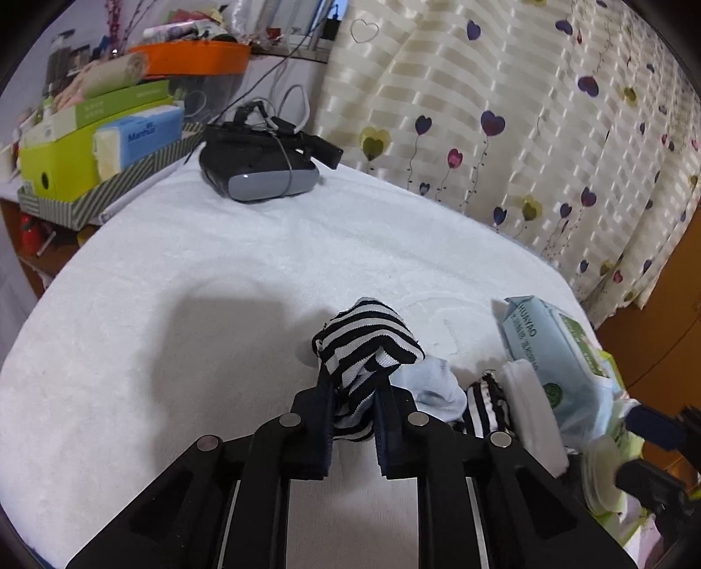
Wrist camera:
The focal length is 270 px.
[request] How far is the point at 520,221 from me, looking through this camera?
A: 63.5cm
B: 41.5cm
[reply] A
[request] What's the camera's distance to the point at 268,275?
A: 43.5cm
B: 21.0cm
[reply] B
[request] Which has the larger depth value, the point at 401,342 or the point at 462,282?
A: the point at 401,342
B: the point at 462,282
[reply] B
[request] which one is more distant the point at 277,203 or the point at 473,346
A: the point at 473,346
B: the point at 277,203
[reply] B
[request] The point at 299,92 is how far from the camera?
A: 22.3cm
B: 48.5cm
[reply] B
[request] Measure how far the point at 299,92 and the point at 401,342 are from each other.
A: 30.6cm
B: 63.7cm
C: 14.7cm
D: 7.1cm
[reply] B
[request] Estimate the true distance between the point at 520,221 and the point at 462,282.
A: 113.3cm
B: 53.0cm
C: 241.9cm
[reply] B
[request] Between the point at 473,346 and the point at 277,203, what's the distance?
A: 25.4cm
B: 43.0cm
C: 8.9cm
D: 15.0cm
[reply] A
